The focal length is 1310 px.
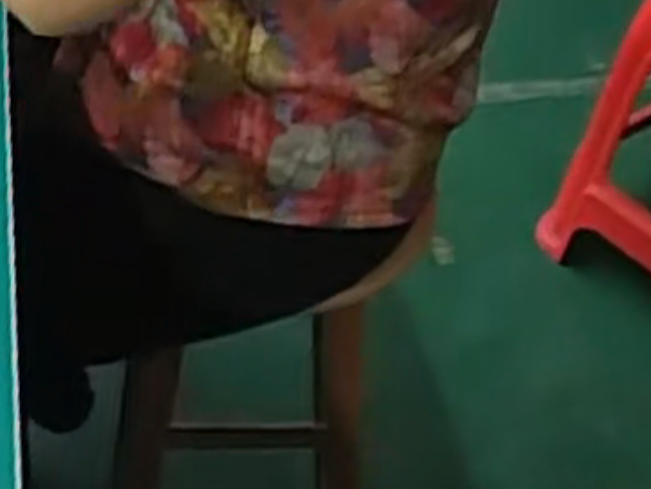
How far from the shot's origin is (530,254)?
190.9 cm

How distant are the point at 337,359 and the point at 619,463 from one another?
0.670 meters

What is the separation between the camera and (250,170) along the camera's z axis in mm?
861

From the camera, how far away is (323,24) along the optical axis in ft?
2.682

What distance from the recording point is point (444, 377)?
175.5cm

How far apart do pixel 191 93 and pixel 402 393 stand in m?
0.959

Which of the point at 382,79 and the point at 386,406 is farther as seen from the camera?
the point at 386,406

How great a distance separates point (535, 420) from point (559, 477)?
0.083 m

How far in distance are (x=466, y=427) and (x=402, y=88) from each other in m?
0.915

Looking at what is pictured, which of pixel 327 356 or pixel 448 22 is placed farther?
pixel 327 356

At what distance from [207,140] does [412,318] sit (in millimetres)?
992

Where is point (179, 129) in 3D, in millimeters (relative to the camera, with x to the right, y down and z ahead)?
(-94, -74, 841)

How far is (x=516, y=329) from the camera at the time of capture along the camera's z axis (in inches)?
71.63

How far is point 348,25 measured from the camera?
818mm

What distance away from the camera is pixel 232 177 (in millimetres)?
862

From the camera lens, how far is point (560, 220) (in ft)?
6.130

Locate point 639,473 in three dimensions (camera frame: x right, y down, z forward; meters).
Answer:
(0.401, 0.292, 1.685)

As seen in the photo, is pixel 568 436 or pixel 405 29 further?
pixel 568 436

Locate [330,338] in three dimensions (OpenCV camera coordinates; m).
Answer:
(0.005, 0.082, 1.149)

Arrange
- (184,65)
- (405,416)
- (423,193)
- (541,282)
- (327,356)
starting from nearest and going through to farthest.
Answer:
(184,65) → (423,193) → (327,356) → (405,416) → (541,282)

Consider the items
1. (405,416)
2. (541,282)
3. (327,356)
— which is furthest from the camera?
(541,282)

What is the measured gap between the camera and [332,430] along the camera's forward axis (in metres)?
1.191

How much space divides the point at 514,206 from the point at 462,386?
34.1 centimetres
